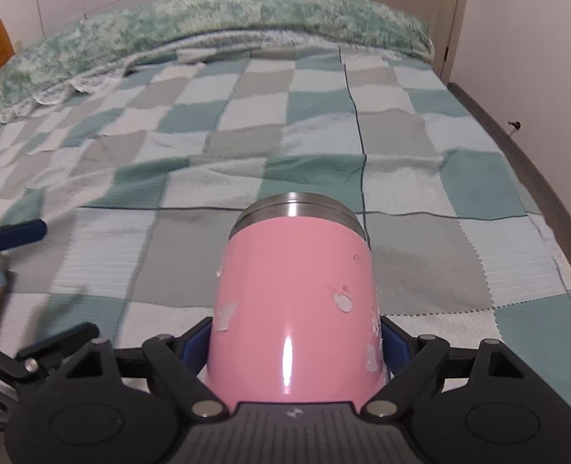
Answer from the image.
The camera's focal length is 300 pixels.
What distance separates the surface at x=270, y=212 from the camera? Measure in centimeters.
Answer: 12.2 cm
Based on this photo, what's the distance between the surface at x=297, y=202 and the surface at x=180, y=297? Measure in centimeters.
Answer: 13.8 cm
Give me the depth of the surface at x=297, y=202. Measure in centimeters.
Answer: 12.4 cm
